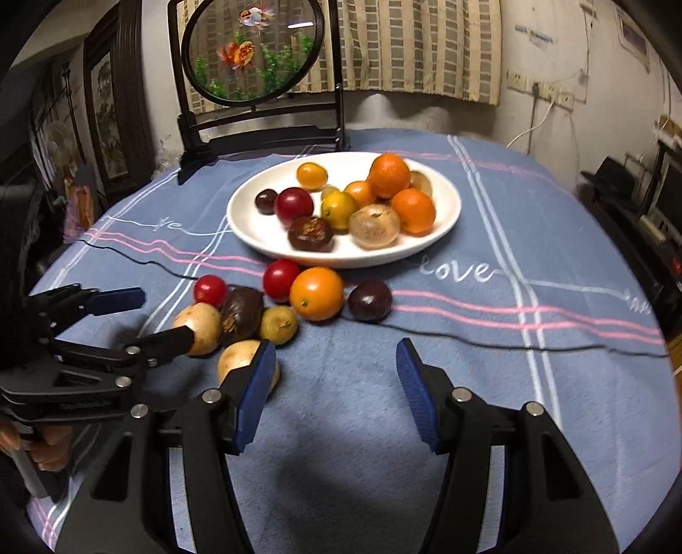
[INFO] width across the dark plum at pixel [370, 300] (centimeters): 3.0
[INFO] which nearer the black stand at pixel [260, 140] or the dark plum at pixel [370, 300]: dark plum
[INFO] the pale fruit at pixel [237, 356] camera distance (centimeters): 13.2
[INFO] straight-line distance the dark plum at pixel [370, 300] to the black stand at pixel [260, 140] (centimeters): 44.0
